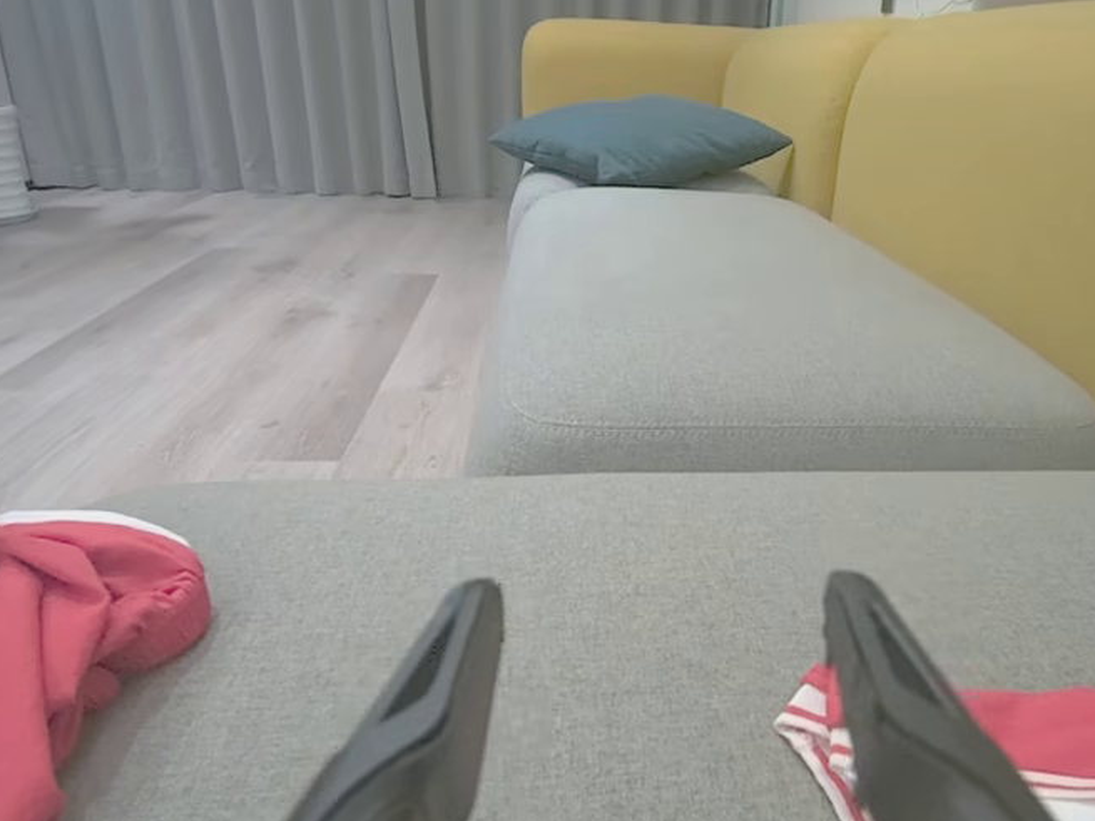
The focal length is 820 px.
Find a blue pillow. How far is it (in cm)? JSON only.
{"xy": [647, 141], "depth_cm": 160.9}
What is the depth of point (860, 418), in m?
0.663
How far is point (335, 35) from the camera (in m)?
3.190
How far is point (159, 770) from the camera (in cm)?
26.6
